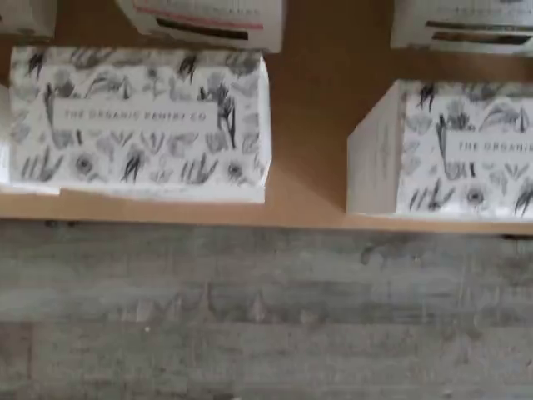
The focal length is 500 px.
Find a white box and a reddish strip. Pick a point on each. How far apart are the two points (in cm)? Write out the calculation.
White box: pixel (241, 24), depth: about 36.8 cm
Reddish strip: pixel (202, 21), depth: about 36.9 cm
Gap across the image: about 2.9 cm
Depth gap = 36.9 - 36.8 = 0.1 cm
Distance = sqrt(gap across the image^2 + depth gap^2) = sqrt(2.9^2 + 0.1^2) = 2.9 cm
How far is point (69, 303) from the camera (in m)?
0.485
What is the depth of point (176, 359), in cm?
48.3
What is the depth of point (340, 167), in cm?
42.2
